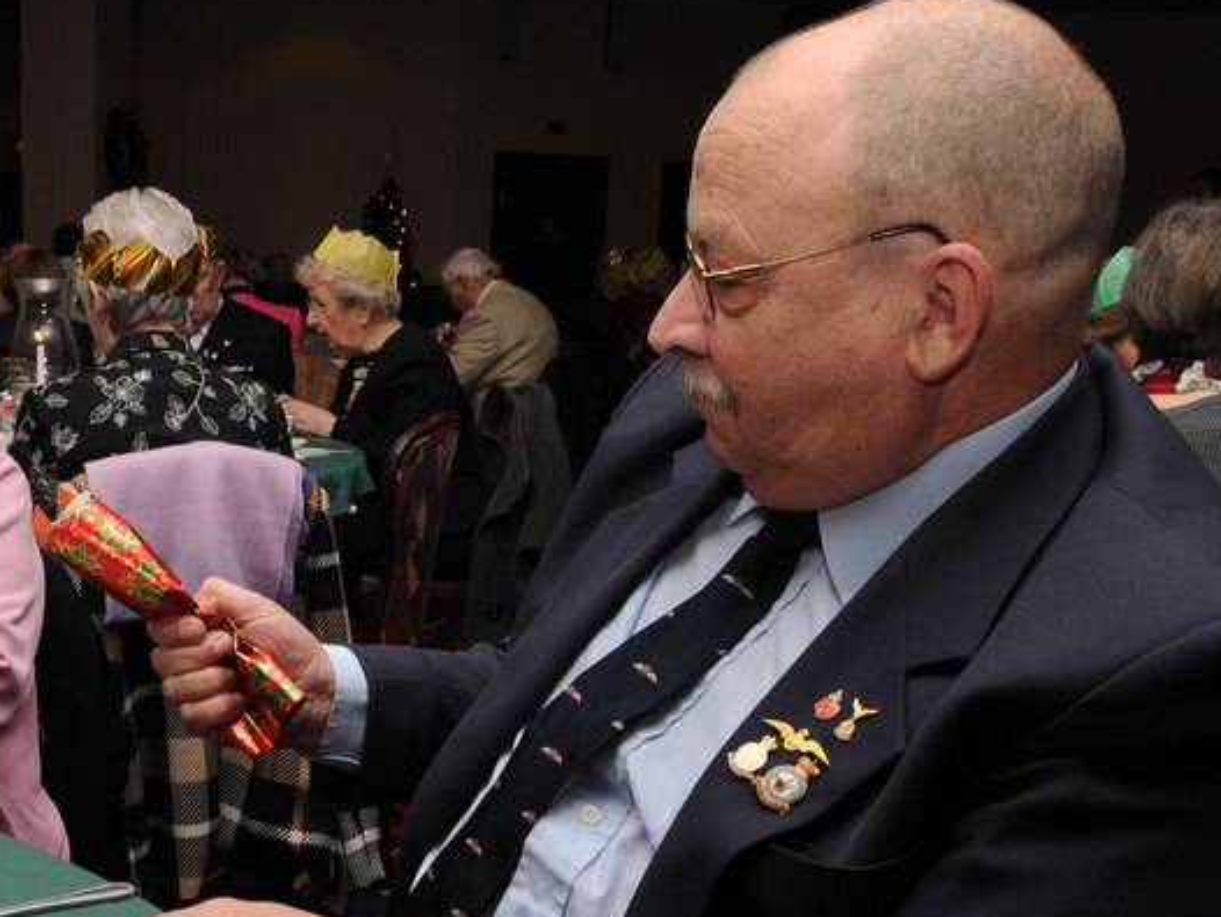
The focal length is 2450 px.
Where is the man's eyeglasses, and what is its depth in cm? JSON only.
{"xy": [776, 263], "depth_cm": 130.4}
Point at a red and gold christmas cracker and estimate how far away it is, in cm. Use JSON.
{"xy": [165, 600], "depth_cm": 144.5}
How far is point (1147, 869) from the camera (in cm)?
113.9
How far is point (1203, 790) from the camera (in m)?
1.140
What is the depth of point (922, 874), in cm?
120.8
